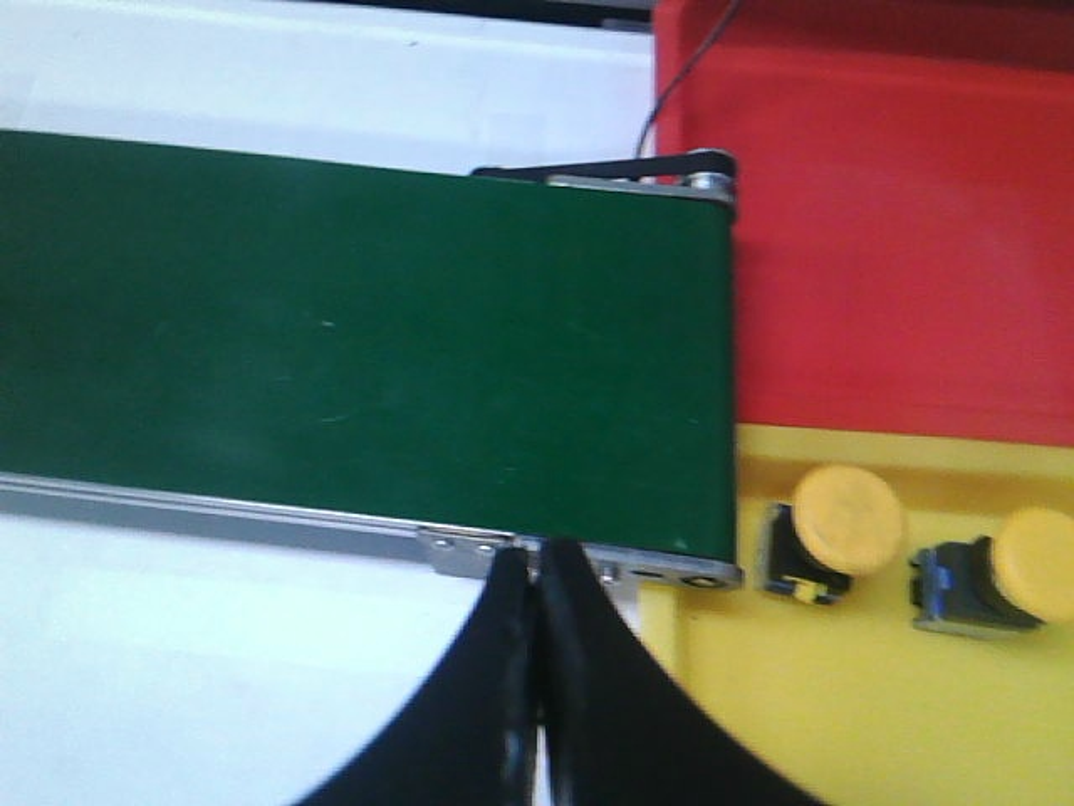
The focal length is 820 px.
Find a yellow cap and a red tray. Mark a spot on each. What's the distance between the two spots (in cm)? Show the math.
Yellow cap: at (844, 507), depth ≈ 28.2 cm
Red tray: at (900, 130), depth ≈ 44.7 cm
Difference across the image ≈ 20.0 cm
Depth difference = 44.7 - 28.2 = 16.5 cm
Distance = √(difference across the image² + depth difference²) = √(20.0² + 16.5²) = 25.9 cm
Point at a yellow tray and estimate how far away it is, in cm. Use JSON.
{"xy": [875, 709], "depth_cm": 32.7}
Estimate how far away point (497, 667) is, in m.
0.08
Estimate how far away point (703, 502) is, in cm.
29.0
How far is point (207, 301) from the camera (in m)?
0.32
